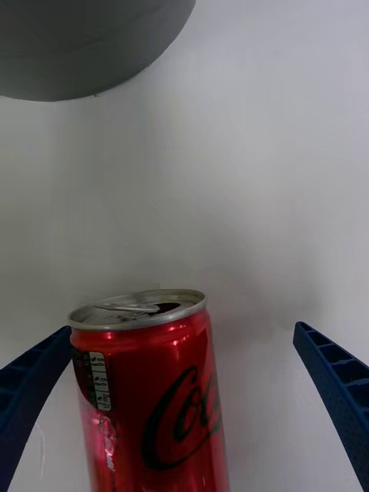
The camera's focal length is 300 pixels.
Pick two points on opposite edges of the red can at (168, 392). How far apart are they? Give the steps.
Physical size ≈ 4.5 cm
Opposite edges: (88, 403), (217, 387)
Size in the image = √((217 - 88)² + (403 - 387)²) = 130 px
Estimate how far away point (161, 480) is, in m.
0.09
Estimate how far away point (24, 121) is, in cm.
13.7
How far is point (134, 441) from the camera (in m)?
0.09
